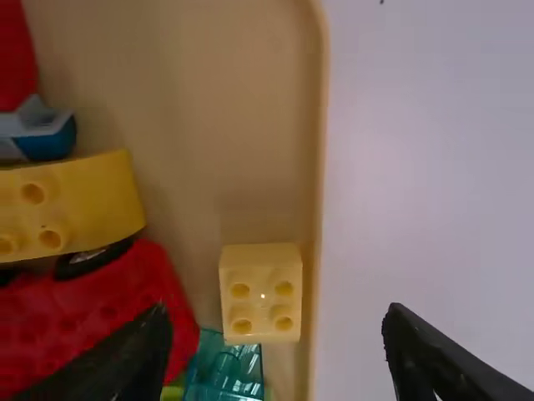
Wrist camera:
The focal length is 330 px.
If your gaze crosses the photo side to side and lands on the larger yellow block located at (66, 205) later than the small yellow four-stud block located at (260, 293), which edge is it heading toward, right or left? left
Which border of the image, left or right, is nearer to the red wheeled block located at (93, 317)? left
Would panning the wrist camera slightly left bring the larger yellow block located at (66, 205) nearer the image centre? yes
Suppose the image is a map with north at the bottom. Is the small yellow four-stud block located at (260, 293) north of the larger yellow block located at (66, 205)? yes
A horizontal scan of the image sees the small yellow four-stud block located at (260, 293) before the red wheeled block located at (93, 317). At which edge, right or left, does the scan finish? left
